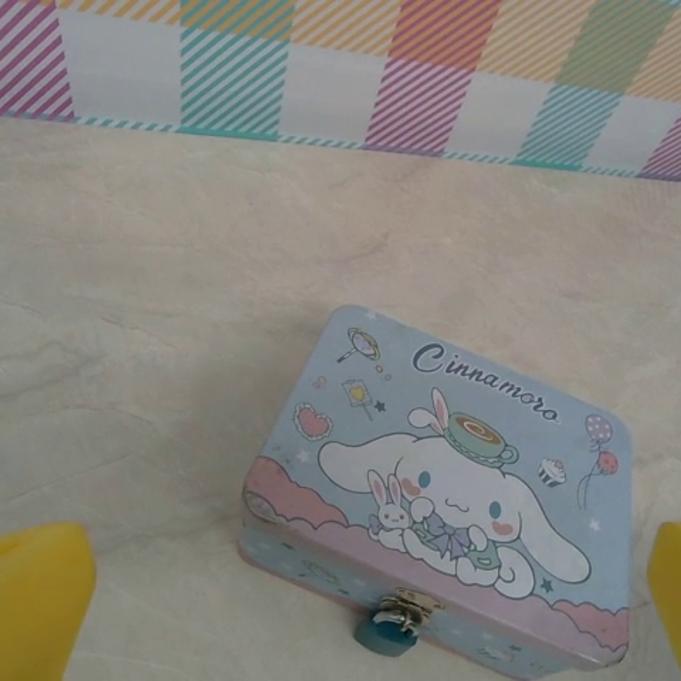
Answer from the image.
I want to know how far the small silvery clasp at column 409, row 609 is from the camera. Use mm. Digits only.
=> 243
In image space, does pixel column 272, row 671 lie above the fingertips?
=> no
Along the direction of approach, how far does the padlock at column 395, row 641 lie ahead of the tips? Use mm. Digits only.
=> 99
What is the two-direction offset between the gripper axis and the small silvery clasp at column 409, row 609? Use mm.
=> right by 18 and down by 139
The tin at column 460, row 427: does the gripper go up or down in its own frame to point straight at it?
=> down
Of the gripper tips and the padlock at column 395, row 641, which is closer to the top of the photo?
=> the gripper tips
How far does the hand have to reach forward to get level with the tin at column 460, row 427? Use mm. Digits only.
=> 158
